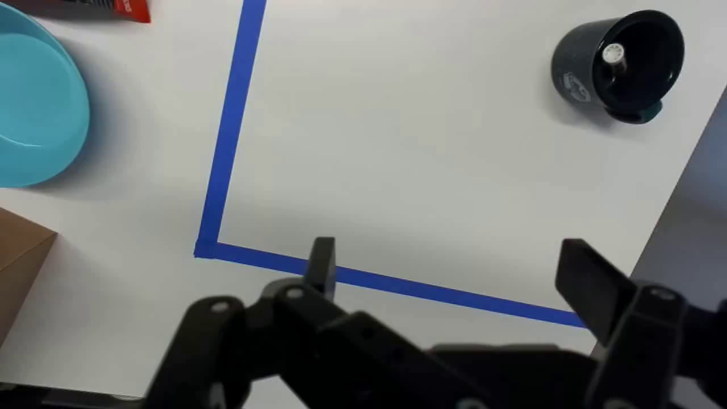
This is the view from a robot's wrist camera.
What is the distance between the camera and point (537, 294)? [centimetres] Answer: 61.8 cm.
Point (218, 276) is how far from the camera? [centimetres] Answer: 54.5 cm.
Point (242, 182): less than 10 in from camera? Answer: No.
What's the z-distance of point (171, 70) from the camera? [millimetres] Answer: 461 mm.
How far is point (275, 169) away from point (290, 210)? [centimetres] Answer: 5.6 cm.
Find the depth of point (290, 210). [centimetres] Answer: 52.9 cm.
